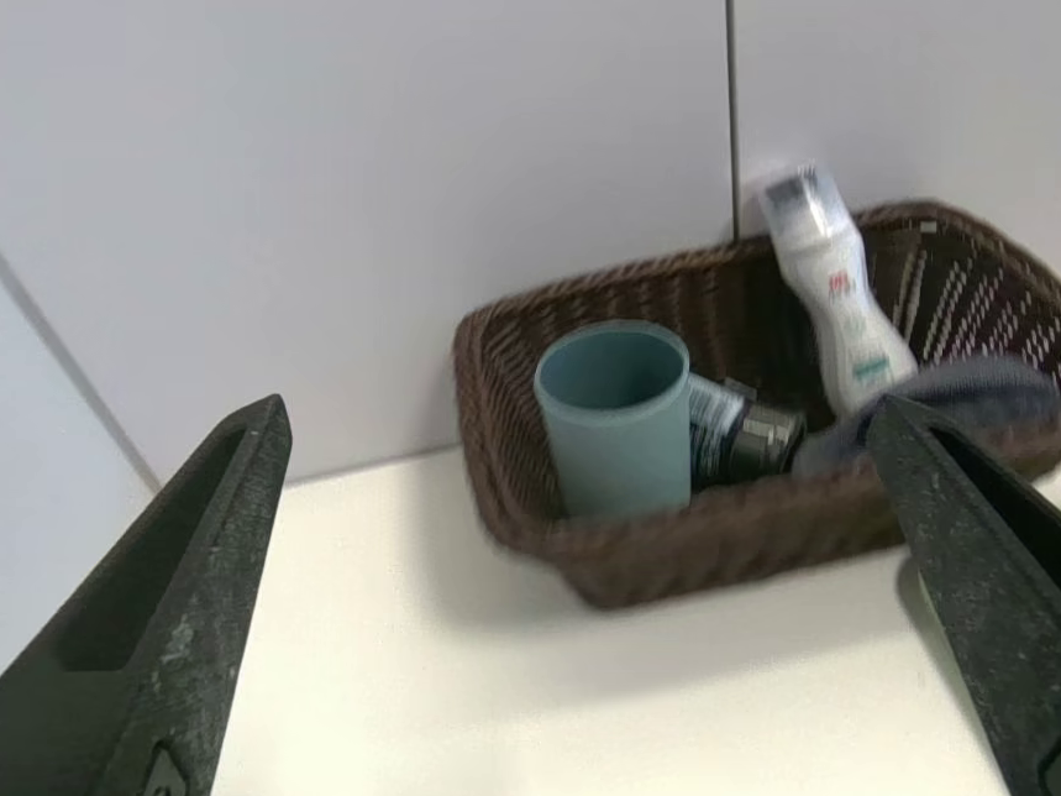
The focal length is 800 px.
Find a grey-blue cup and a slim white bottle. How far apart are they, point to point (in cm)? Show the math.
Grey-blue cup: at (612, 372), depth: about 41.1 cm
Slim white bottle: at (863, 354), depth: about 41.9 cm
Gap in the image plane: about 13.5 cm
Depth gap = 41.9 - 41.1 = 0.8 cm
Distance = sqrt(gap in the image plane^2 + depth gap^2) = sqrt(13.5^2 + 0.8^2) = 13.5 cm
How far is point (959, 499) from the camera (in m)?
0.10
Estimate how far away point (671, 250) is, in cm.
46.5
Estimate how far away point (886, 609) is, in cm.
38.5
